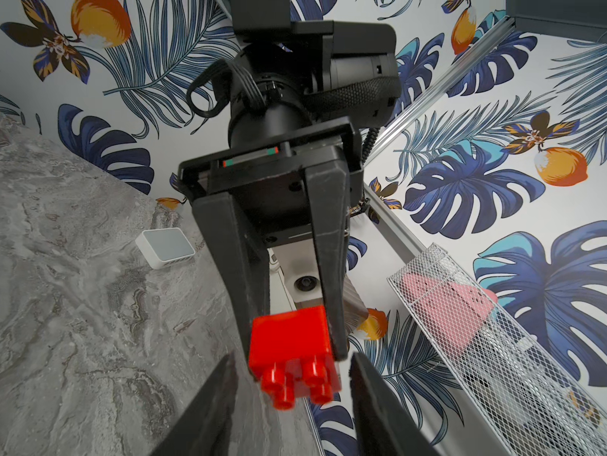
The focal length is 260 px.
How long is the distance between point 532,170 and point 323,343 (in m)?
0.672

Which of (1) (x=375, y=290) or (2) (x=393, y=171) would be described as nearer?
(1) (x=375, y=290)

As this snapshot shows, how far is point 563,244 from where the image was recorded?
1.544 ft

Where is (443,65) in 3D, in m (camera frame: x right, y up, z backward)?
(0.402, 0.436, -0.735)

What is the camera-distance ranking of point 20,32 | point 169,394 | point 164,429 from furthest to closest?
point 20,32 > point 169,394 > point 164,429

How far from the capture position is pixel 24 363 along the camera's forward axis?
248mm

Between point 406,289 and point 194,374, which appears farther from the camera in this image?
point 406,289

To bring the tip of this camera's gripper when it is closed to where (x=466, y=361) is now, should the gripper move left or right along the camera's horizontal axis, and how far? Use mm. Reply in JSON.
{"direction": "right", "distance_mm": 240}

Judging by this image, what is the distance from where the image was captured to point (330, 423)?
56.6 centimetres

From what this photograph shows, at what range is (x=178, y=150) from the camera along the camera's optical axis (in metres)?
0.582

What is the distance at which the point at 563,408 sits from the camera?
374 millimetres

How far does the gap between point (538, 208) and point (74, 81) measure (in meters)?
0.900

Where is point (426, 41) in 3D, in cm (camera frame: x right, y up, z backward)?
(32.5, 46.1, -67.4)

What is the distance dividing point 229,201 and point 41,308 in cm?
32.9

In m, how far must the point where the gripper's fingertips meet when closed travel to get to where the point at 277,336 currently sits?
0.013

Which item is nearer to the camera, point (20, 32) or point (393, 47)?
point (393, 47)

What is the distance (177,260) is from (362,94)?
0.455 metres

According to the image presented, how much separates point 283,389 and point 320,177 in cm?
8.1

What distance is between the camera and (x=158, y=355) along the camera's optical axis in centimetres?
36.3

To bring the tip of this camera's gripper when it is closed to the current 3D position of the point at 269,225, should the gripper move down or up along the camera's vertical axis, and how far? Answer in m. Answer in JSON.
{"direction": "up", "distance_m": 0.051}

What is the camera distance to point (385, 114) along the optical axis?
200mm

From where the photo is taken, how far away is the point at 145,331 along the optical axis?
0.369 m

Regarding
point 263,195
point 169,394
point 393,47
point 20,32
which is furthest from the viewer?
point 20,32

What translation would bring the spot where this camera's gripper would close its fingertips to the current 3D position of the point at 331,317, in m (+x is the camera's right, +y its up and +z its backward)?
(0.014, 0.014, -0.012)

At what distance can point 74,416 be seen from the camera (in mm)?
254

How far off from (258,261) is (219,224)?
3.4 centimetres

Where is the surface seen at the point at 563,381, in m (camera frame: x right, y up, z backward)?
(0.387, -0.212, -0.394)
